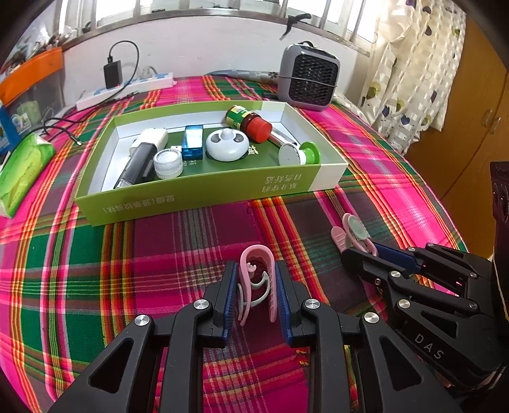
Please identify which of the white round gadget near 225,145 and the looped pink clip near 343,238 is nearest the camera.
looped pink clip
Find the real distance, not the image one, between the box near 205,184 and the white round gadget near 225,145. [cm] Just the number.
7.0
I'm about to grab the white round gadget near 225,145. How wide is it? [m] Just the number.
0.045
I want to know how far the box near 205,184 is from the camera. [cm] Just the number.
13.5
